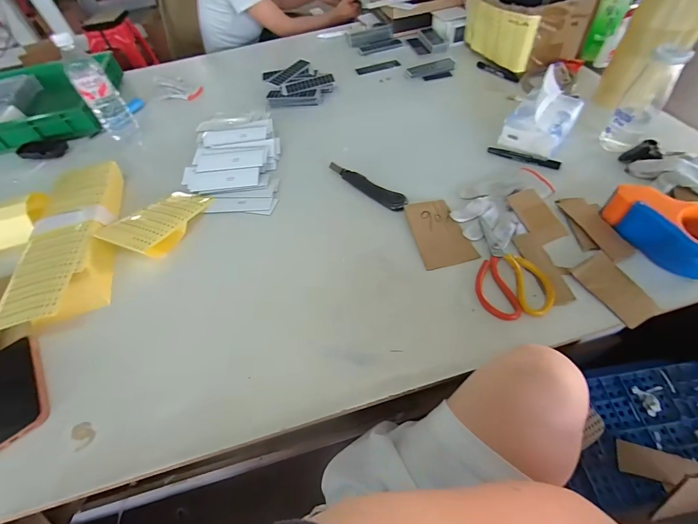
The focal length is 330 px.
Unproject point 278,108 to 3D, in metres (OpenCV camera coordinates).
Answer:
(-0.170, -0.371, 0.795)

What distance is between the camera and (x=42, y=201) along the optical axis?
0.620 metres

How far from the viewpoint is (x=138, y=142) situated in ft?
2.633

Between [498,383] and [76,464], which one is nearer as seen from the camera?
[498,383]

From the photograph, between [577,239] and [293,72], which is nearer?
[577,239]

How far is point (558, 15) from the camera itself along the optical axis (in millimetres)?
701

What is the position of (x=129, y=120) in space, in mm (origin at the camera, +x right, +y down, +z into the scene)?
(-533, -344, 798)

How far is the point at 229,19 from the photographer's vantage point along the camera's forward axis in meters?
1.124

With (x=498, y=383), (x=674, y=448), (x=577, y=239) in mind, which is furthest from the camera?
(x=674, y=448)

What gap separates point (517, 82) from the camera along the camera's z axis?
0.781 metres

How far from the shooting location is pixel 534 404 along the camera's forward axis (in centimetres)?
33.0

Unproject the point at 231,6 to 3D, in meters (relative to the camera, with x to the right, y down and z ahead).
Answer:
(-0.391, -0.851, 1.092)

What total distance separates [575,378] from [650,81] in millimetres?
523

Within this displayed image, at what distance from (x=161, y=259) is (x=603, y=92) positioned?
0.924 meters

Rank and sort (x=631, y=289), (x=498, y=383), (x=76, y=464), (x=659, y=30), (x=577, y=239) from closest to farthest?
(x=498, y=383)
(x=76, y=464)
(x=631, y=289)
(x=577, y=239)
(x=659, y=30)

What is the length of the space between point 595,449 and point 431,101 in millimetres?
837

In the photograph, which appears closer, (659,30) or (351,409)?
(351,409)

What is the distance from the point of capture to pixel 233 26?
114.6 cm

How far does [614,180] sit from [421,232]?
369mm

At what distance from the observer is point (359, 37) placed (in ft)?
3.357

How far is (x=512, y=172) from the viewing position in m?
0.601

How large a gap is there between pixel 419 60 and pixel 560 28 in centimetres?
32.8

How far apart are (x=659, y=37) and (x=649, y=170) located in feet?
0.819
